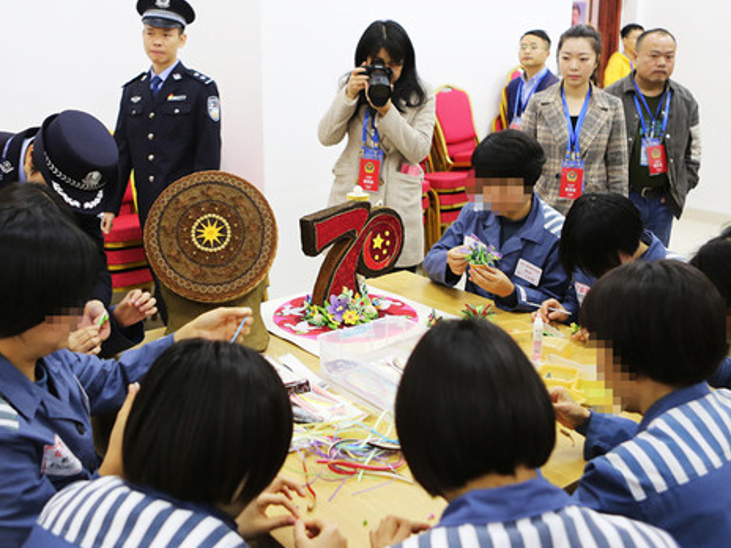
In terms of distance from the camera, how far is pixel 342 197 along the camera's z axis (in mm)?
3241

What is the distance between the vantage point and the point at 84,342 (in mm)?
1637

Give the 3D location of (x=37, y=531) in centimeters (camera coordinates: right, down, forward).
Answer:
(-43, 34, 95)

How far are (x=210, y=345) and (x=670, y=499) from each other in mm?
703

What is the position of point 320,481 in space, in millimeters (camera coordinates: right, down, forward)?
(-88, 404, 1415)

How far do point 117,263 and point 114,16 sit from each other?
1621 millimetres

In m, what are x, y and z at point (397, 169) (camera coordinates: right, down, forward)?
(0.14, -0.47, 3.21)

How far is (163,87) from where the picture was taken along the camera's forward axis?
3.62m

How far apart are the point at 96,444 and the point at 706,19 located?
6.56 meters

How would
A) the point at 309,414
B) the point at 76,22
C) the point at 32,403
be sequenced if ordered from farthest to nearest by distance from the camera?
the point at 76,22 > the point at 309,414 > the point at 32,403

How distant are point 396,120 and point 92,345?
177cm

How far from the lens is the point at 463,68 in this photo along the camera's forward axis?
5.52 meters

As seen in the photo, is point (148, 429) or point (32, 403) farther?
point (32, 403)

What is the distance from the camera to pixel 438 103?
5340 mm

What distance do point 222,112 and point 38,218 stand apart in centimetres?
339

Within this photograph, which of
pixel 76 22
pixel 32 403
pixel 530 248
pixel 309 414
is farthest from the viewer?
pixel 76 22

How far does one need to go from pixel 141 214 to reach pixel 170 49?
35.0 inches

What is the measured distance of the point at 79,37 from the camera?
14.2 feet

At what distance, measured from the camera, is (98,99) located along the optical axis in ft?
14.6

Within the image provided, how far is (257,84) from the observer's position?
13.2 ft

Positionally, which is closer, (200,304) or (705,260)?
(705,260)

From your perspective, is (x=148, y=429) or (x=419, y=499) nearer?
(x=148, y=429)

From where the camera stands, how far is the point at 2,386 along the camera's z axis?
1152 mm
